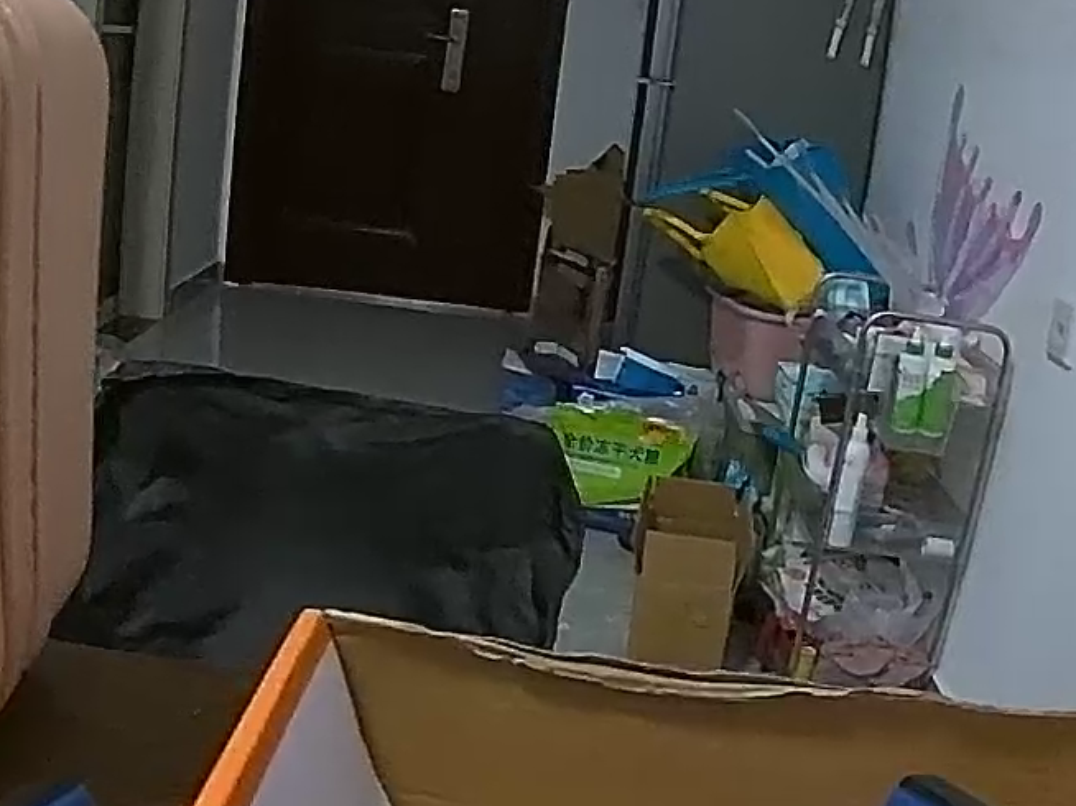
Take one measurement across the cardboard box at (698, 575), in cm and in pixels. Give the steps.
True span ≈ 16.3 cm
Opposite edges: (639, 567), (738, 581)
Apparent span = √((738 − 639)² + (581 − 567)²) = 100 px
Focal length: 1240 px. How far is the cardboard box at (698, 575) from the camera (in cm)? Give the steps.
Depth = focal length × true span / apparent span = 1240 × 16.3 / 100 = 202.1 cm
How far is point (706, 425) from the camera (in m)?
2.532
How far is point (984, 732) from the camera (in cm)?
32.0
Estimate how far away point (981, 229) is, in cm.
194.0
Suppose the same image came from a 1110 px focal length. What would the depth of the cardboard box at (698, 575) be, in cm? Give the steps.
Depth = focal length × true span / apparent span = 1110 × 16.3 / 100 = 180.9 cm
